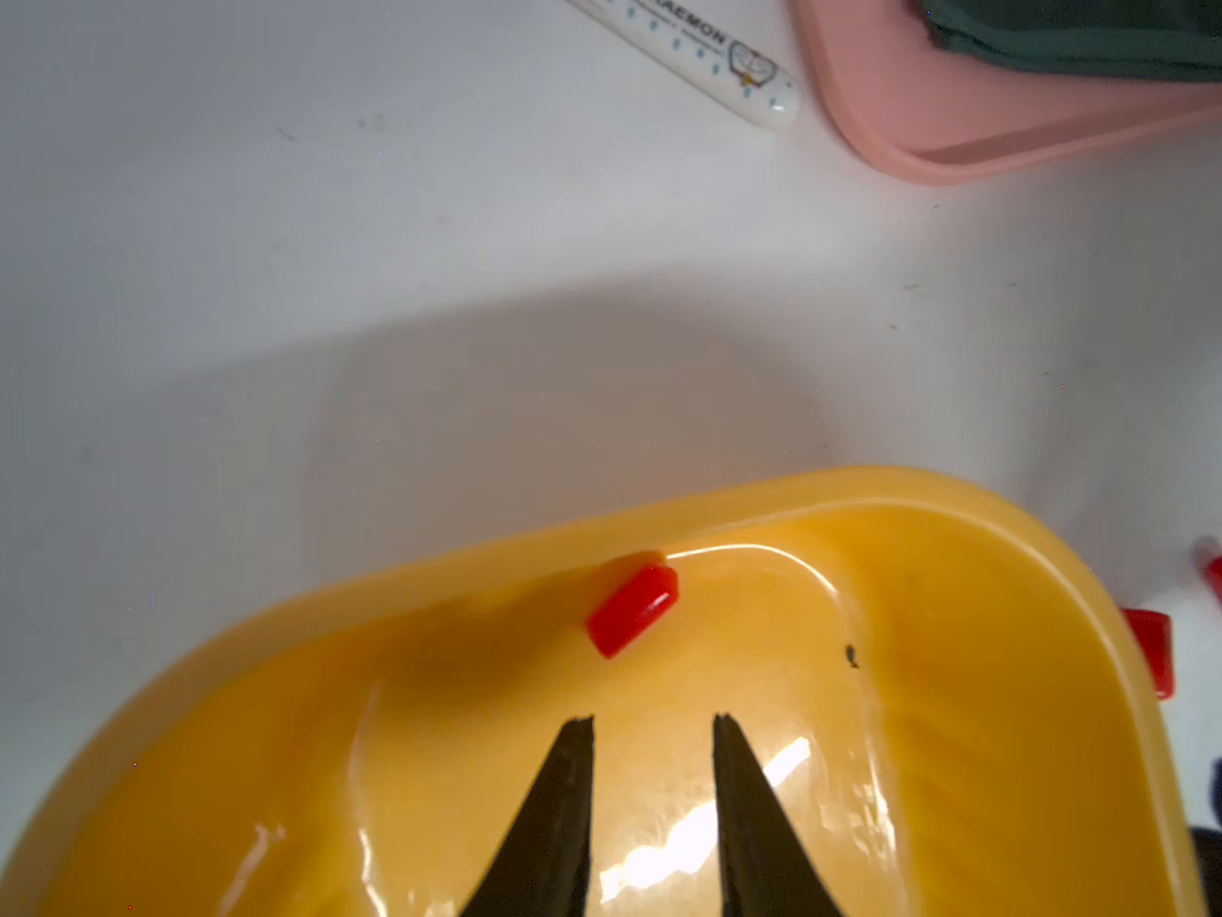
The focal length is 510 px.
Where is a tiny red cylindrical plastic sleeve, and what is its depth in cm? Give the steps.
Location: (648, 594)
Edge pixels: (593, 642), (675, 572)
Size in pixels = sqrt((675 - 593)^2 + (642 - 572)^2) = 108 px
Real size: about 2.5 cm
Distance = focal length * real size / size in pixels = 510 * 2.5 / 108 = 11.8 cm
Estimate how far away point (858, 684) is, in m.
0.14
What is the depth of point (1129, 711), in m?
0.09
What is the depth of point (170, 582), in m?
0.12
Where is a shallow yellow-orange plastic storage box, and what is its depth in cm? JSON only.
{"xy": [311, 775], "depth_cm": 11.2}
